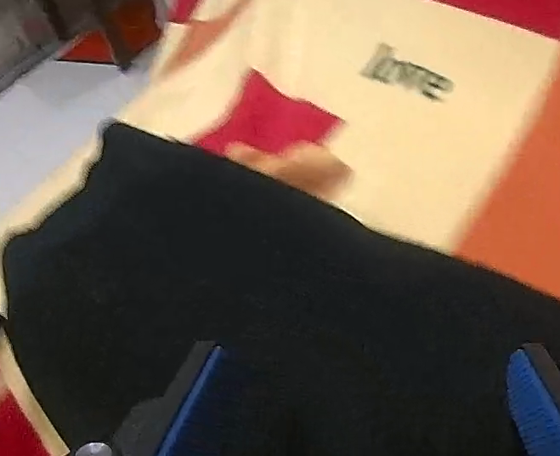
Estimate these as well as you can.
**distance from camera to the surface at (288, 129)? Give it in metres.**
The depth is 0.290 metres.

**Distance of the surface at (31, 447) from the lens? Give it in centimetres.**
Around 21.1 centimetres.

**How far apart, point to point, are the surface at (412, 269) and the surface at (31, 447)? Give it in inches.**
Close to 7.5 inches.

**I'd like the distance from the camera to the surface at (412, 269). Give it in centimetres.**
Maybe 18.9 centimetres.

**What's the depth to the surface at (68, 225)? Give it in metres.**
Its depth is about 0.263 metres.

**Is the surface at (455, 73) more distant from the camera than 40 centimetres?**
No

